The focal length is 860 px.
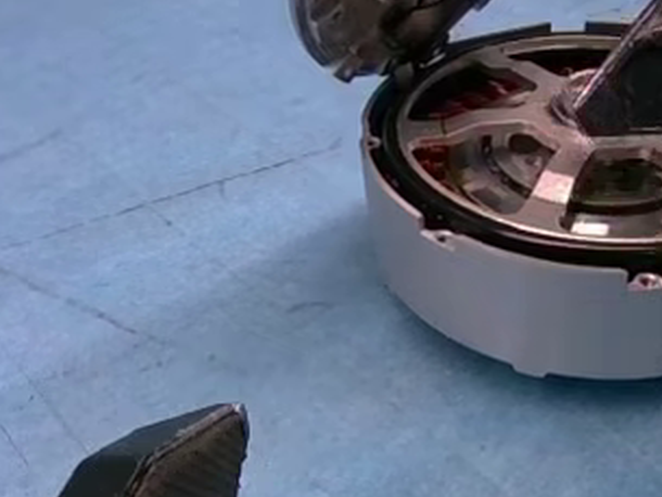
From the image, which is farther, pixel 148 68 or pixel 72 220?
pixel 148 68

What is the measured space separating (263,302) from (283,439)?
3.7cm

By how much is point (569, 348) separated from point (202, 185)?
0.108 meters

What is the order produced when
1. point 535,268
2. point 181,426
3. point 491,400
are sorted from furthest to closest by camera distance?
point 491,400 → point 535,268 → point 181,426

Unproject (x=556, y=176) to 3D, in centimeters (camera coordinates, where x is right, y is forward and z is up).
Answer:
(3.8, 14.2, 1.2)

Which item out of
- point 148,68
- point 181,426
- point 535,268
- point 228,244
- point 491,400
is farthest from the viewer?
point 148,68

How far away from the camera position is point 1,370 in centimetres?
16.6

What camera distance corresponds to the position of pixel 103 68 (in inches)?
10.46

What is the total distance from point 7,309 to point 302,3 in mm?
89

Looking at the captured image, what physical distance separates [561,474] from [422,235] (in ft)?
0.147

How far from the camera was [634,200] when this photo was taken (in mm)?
139

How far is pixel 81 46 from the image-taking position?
0.916 ft

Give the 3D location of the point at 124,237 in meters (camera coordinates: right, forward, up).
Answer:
(-0.045, 0.197, 0.002)

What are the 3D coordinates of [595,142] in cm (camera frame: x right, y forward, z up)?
(4.6, 14.5, 1.8)

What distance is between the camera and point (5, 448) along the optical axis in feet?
0.493

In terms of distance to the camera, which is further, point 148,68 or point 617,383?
point 148,68

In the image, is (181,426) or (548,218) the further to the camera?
(548,218)

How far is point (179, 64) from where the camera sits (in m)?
0.265

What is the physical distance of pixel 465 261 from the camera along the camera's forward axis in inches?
5.28

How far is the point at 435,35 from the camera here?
172 millimetres

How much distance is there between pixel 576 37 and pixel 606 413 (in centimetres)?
8.3

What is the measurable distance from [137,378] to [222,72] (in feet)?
0.404

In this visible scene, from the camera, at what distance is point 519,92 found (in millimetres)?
169
